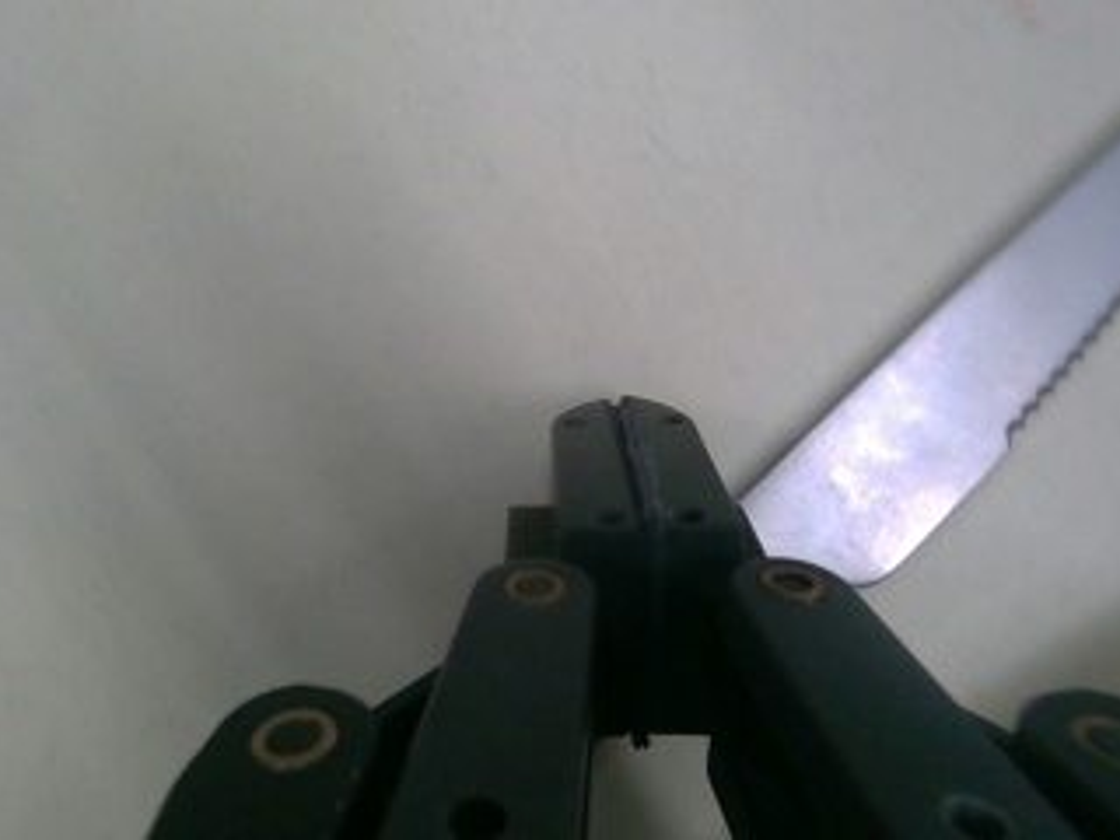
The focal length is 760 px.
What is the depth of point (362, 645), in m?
0.116
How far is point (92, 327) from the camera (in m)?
0.123
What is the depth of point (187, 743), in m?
0.118
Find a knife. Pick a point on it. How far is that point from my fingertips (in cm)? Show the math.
Where the fingertips would meet: at (604, 463), depth ≈ 11.2 cm
Knife: at (876, 474), depth ≈ 10.9 cm
Forward = object depth - fingertip depth = 10.9 - 11.2 = -0.3 cm
Right of the fingertips ≈ 3.9 cm
Down from the fingertips ≈ 0.1 cm
Distance = √(forward² + right² + down²) = √((-0.3)² + 3.9² + 0.1²) = 3.9 cm
